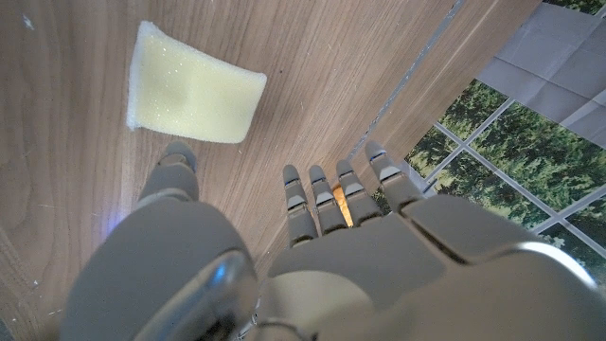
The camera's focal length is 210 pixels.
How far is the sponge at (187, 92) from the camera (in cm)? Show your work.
Real span ≈ 7.7 cm
Edge pixels: (172, 134), (203, 53)
Span in pixels = sqrt((203 - 172)^2 + (134 - 53)^2) = 87 px
Depth = focal length * real span / span in pixels = 210 * 7.7 / 87 = 18.6 cm
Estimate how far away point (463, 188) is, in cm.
49.6
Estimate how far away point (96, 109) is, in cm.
16.6
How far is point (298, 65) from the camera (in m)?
0.232
